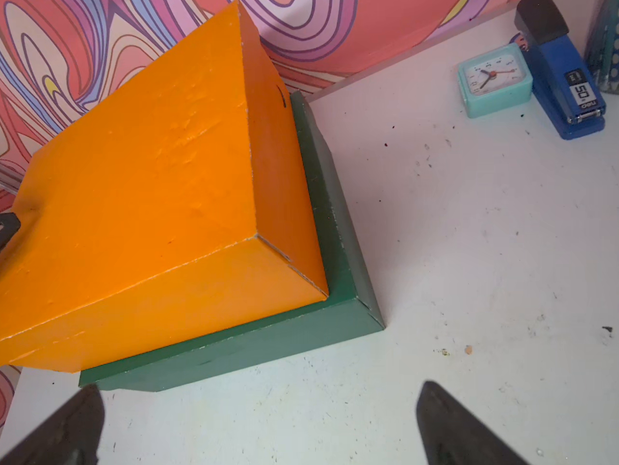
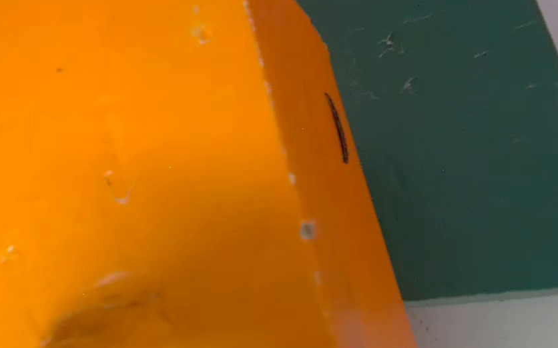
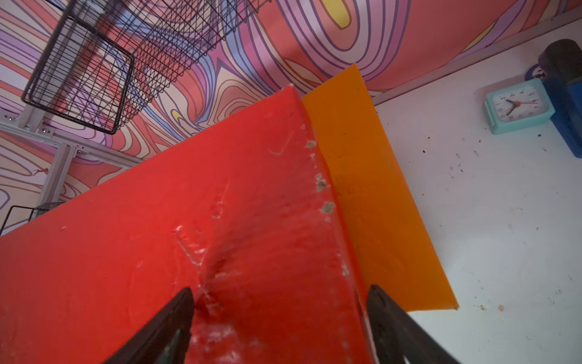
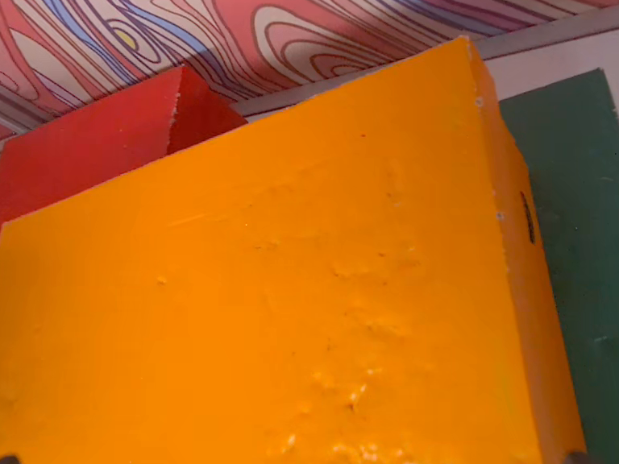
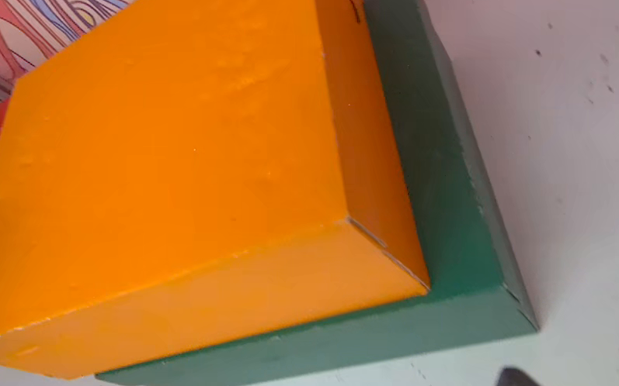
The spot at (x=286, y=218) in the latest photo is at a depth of 0.258 m.
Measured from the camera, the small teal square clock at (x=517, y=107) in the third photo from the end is 0.320 m away.
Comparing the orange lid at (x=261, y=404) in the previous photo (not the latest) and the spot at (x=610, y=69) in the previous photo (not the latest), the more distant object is the spot at (x=610, y=69) in the previous photo (not the latest).
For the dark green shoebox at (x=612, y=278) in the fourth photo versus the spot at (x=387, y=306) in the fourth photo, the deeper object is the dark green shoebox at (x=612, y=278) in the fourth photo.
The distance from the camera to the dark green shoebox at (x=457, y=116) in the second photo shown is 0.256 m.
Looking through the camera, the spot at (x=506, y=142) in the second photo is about 0.246 m away.
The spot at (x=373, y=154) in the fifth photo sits 0.317 m from the camera.
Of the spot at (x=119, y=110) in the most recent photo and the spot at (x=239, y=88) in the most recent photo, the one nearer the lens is the spot at (x=239, y=88) in the most recent photo.
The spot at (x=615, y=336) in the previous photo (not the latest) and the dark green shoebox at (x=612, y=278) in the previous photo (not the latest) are 0.026 m apart.
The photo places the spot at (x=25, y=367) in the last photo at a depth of 0.401 m.
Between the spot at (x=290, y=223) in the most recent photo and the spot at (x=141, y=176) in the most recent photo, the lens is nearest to the spot at (x=290, y=223) in the most recent photo.
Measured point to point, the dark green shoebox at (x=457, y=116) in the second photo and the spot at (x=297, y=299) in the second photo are 0.204 m apart.
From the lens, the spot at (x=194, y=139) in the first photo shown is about 0.241 m away.
